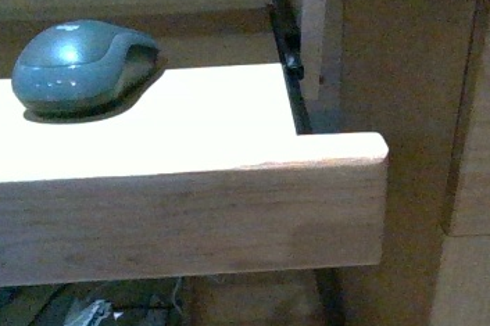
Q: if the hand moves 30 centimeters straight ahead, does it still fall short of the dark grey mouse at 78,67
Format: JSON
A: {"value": false}
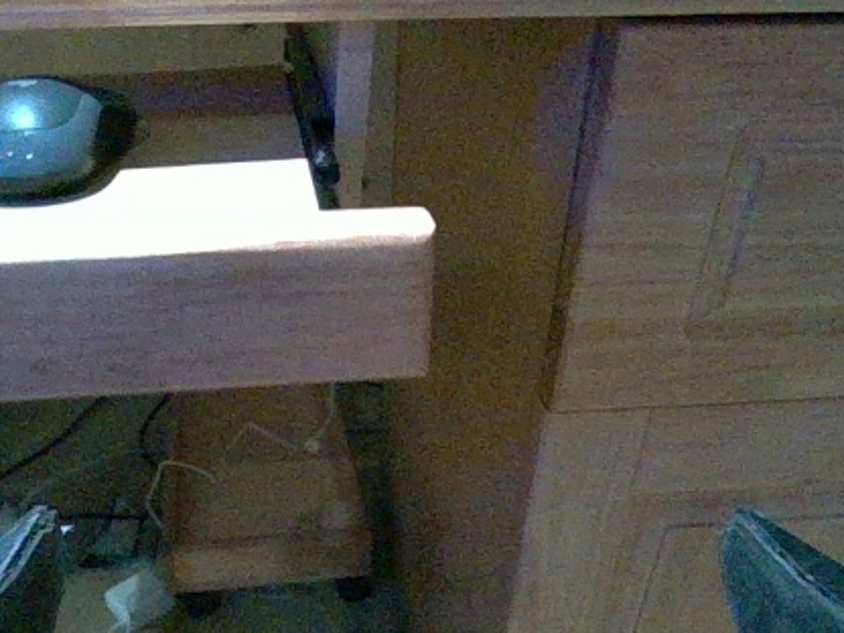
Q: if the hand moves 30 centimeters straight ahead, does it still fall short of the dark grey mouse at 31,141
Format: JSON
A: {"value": false}
